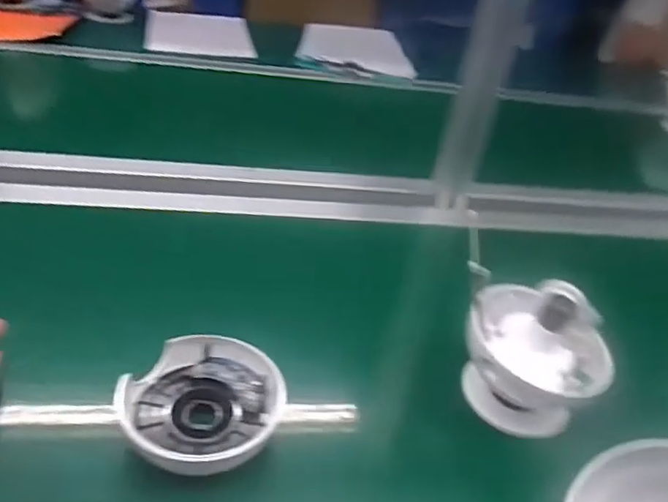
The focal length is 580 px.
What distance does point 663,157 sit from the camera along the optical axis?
1207 mm

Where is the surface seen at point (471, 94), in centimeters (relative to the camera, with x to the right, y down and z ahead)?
(17.5, -20.0, 74.3)

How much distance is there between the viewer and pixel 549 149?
4.283 ft

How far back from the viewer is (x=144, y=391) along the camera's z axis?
17.93 inches

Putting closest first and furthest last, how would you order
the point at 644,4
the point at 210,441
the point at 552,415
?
the point at 210,441, the point at 552,415, the point at 644,4

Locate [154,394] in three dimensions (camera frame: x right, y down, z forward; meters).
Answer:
(-0.140, 0.111, 0.453)

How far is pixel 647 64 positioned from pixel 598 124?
75.1 centimetres

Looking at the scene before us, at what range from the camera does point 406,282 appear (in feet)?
3.20

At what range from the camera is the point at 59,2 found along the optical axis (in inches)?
50.94

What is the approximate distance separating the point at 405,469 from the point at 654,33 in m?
1.55

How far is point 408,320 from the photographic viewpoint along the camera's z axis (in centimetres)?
98.1

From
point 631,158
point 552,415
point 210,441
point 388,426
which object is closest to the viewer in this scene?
point 210,441

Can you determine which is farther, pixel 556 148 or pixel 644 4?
pixel 644 4

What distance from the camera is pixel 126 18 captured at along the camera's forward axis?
4.049 ft

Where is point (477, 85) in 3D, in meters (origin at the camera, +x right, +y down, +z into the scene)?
(0.182, -0.210, 0.737)

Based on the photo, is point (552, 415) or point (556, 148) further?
point (556, 148)

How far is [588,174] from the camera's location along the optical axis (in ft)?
4.25

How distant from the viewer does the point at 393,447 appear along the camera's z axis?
99.9 cm

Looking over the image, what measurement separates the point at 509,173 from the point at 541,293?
898 millimetres

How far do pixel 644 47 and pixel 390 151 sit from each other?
108.3 centimetres

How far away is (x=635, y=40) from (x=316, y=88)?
3.860 ft

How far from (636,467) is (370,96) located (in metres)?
0.98

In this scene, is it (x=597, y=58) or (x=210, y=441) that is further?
(x=597, y=58)
